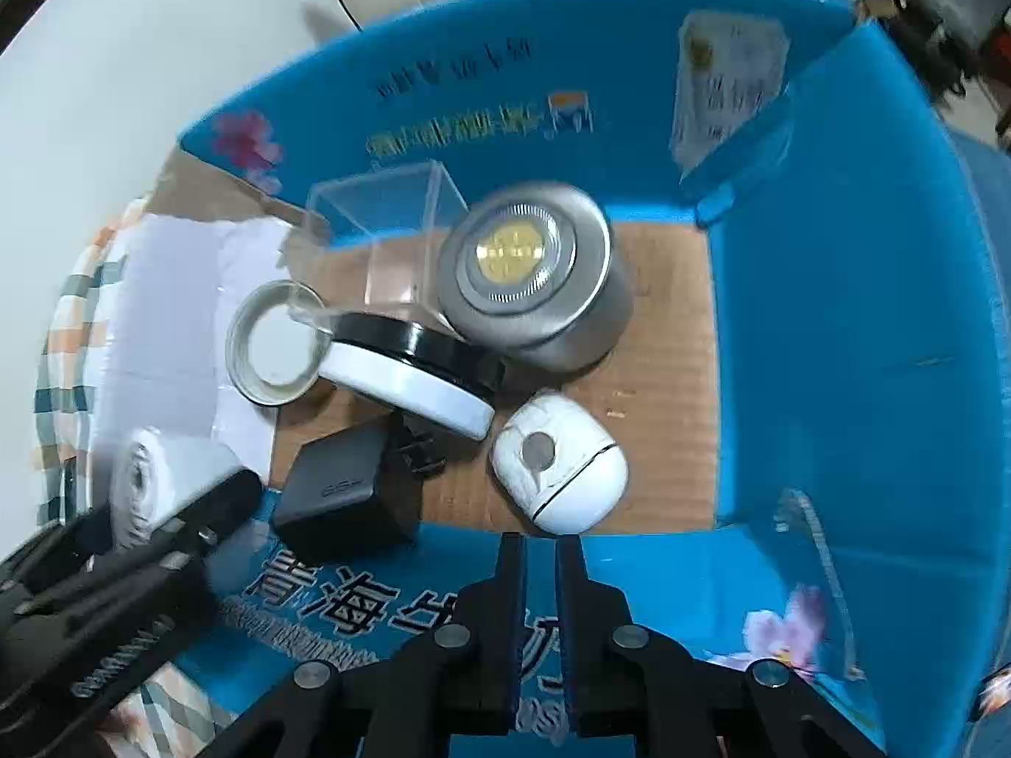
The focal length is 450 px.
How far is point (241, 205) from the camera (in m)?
0.183
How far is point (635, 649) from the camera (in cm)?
7.4
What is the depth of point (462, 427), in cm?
15.2
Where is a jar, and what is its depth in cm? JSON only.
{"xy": [167, 476], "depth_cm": 10.8}
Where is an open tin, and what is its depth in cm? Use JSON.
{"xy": [276, 351], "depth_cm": 19.0}
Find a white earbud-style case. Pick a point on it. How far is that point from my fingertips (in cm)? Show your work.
Where the fingertips would meet: pixel (542, 554), depth ~ 12.9 cm
White earbud-style case: pixel (559, 468), depth ~ 15.9 cm
Ahead = object depth - fingertip depth = 15.9 - 12.9 = 3.0 cm
Right of the fingertips ~ 0.6 cm
Down from the fingertips ~ -2.3 cm
Distance = sqrt(ahead**2 + right**2 + down**2) = sqrt(3.0**2 + 0.6**2 + (-2.3)**2) = 3.8 cm
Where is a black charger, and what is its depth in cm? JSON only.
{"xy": [350, 490], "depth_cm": 15.2}
